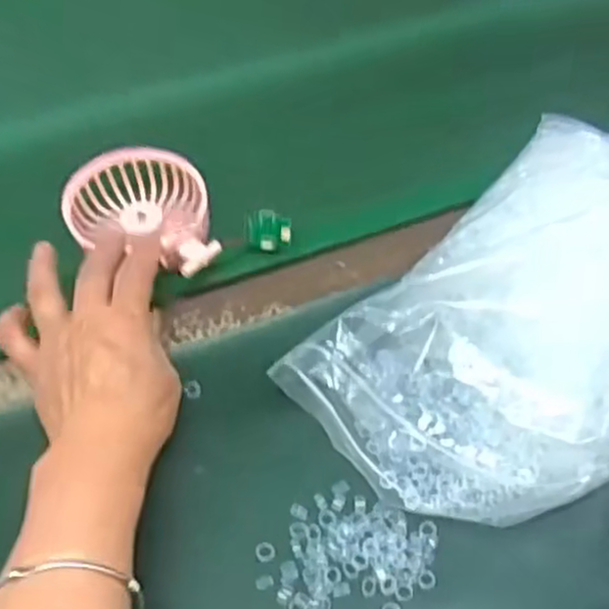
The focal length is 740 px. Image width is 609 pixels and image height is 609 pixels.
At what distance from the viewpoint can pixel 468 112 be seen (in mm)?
593

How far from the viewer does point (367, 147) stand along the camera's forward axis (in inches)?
24.20

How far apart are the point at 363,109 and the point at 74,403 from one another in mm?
358

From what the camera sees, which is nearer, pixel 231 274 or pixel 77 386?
pixel 77 386

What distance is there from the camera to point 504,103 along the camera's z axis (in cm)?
58.3

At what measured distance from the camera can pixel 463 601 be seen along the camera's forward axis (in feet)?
1.20

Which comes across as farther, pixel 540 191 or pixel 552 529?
pixel 540 191

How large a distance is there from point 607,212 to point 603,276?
4.1cm

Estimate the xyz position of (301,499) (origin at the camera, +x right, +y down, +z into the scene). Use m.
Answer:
(-0.002, 0.106, 0.396)

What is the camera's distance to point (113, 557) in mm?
326

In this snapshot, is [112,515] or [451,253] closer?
[112,515]

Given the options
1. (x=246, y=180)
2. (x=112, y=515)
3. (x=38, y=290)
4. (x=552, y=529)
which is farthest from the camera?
(x=246, y=180)

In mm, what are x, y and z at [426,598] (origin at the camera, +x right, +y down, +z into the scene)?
(62, 151, 363)

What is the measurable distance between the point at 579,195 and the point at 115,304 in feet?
0.92

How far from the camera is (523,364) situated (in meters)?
0.42

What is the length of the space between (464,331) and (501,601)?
6.27 inches

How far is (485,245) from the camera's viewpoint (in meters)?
0.45

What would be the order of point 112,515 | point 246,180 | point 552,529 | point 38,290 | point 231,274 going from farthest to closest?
point 246,180 → point 231,274 → point 38,290 → point 552,529 → point 112,515

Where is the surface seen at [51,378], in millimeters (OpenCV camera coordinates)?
(-132, 40, 408)

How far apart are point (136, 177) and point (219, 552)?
277mm

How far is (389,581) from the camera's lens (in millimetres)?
366

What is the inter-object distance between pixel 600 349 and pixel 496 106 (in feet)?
0.82

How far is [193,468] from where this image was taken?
0.41 metres
